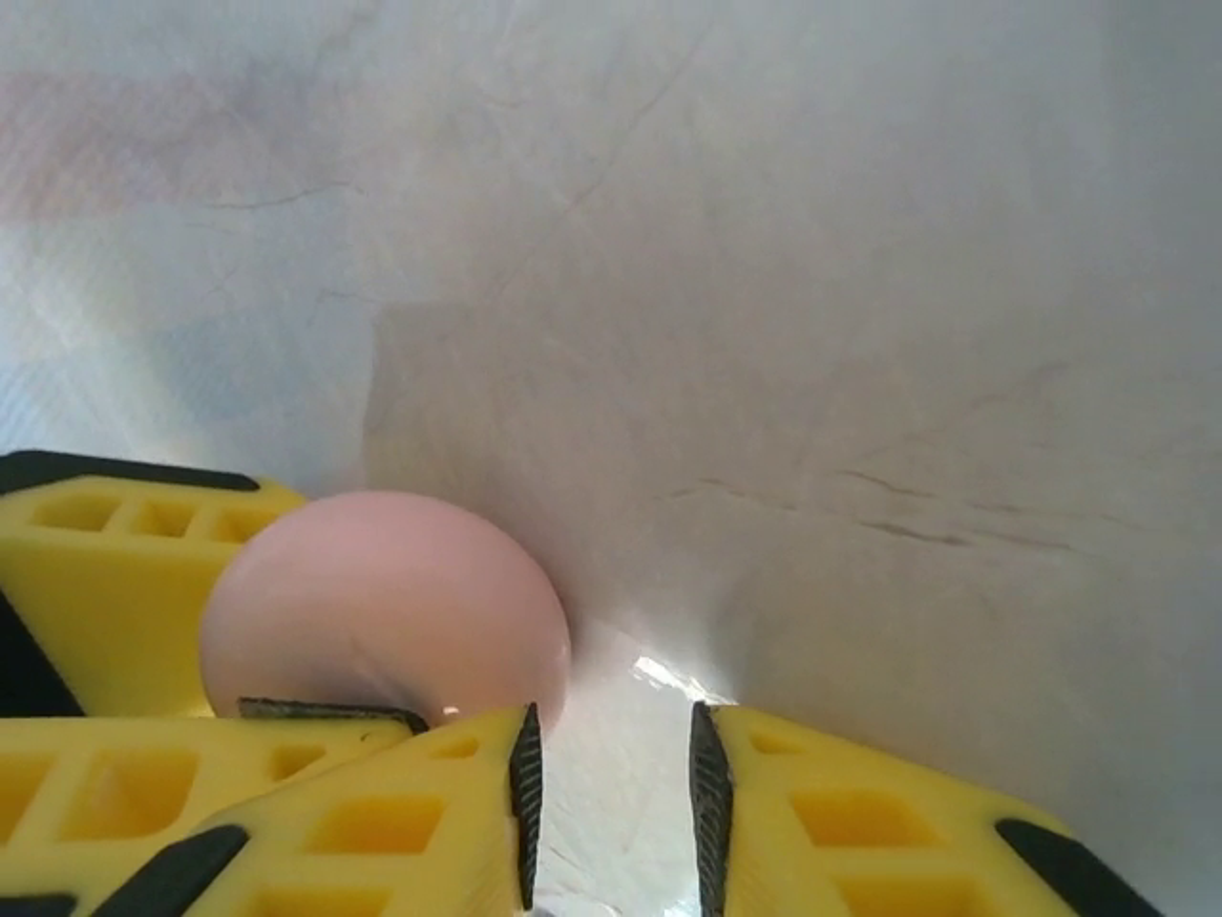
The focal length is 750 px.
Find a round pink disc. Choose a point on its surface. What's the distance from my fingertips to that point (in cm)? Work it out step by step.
Where the fingertips would meet: pixel (614, 744), depth ≈ 9.3 cm
Round pink disc: pixel (388, 600), depth ≈ 8.9 cm
Ahead = object depth − fingertip depth = 8.9 − 9.3 = -0.4 cm
Right of the fingertips ≈ -2.7 cm
Down from the fingertips ≈ -1.8 cm
Distance = √(ahead² + right² + down²) = √((-0.4)² + (-2.7)² + (-1.8)²) = 3.3 cm
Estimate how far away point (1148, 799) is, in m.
0.066
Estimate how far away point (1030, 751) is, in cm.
7.2
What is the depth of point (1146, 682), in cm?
6.3
